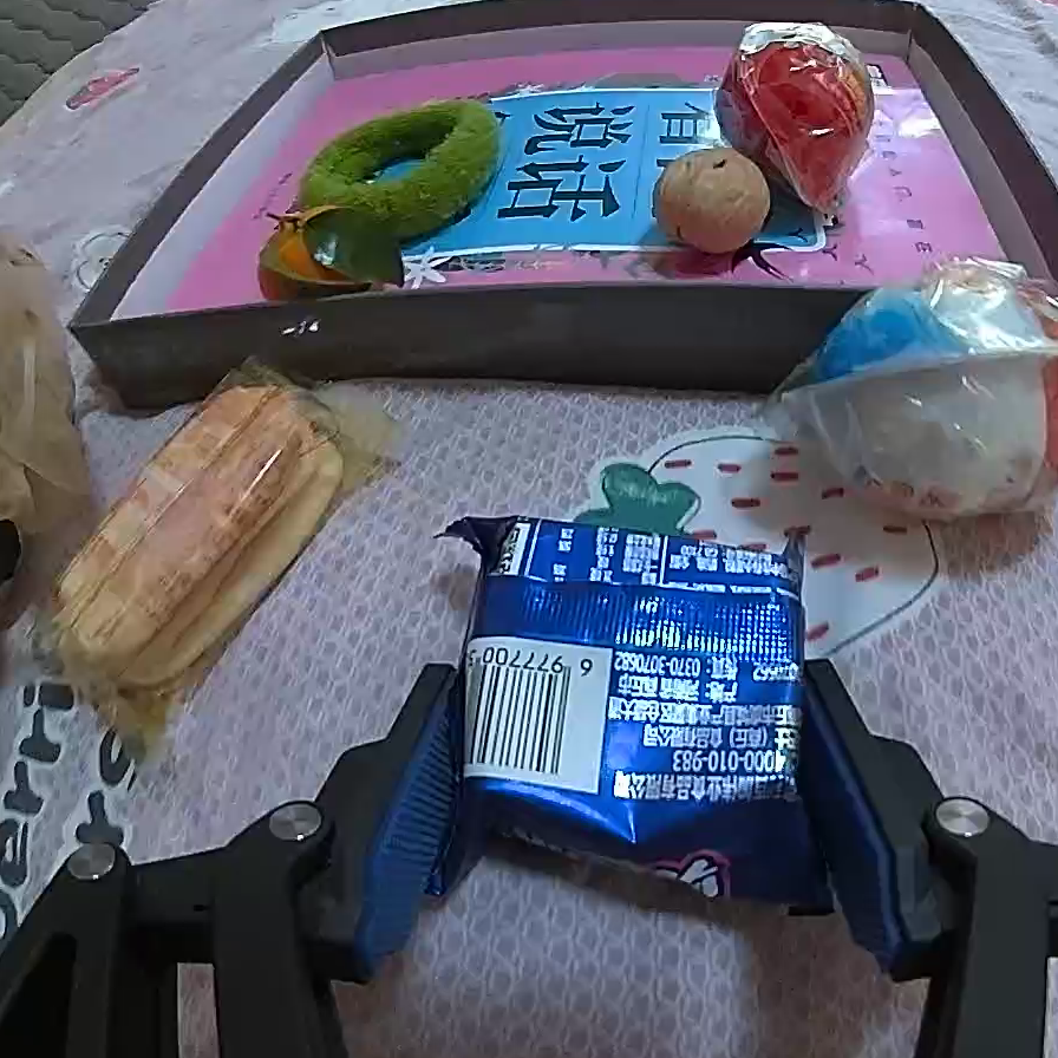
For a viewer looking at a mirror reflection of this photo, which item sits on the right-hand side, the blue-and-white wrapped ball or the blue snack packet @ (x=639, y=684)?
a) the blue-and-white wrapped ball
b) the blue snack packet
b) the blue snack packet
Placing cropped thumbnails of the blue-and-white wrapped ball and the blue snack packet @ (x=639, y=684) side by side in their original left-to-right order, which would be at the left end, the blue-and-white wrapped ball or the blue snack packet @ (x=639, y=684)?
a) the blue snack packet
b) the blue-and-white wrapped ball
a) the blue snack packet
